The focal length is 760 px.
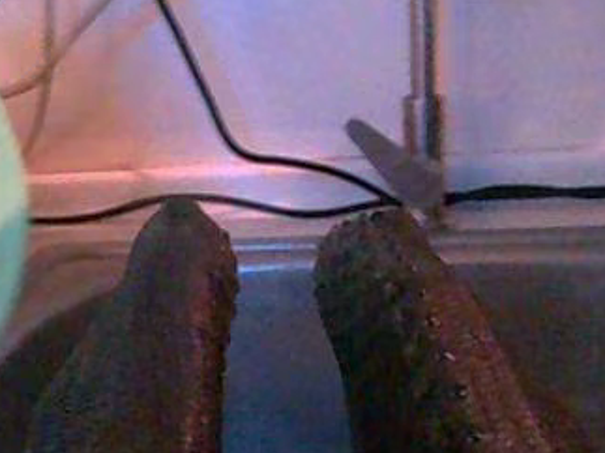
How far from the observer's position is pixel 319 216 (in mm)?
537

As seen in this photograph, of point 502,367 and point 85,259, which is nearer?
point 502,367

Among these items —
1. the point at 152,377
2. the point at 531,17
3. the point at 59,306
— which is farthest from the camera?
the point at 531,17

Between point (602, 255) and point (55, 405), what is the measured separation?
1.480ft

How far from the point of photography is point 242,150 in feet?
1.745

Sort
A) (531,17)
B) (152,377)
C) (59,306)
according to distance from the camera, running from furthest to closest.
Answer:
(531,17) → (59,306) → (152,377)

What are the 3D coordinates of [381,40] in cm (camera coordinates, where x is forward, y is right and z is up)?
(51.8, 5.3, 12.9)

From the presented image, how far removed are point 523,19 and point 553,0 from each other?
0.87 inches

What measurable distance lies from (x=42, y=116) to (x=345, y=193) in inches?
9.09

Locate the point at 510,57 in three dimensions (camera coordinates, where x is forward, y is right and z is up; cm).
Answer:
(53.0, 14.3, 11.9)

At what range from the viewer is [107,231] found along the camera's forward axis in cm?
52.5

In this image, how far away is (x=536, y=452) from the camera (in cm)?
6.4

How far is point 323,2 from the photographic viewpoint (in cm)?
51.1

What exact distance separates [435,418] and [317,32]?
18.65 inches

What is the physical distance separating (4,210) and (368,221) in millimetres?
163

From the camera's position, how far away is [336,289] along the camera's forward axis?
0.098 m

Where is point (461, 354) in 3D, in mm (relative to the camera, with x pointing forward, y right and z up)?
(72, 15, -12)

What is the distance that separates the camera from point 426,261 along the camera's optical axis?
0.087m

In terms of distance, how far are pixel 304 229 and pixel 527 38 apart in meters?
0.202

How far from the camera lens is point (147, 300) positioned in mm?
75

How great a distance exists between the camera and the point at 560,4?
51.5cm

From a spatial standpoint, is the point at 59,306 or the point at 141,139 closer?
the point at 59,306
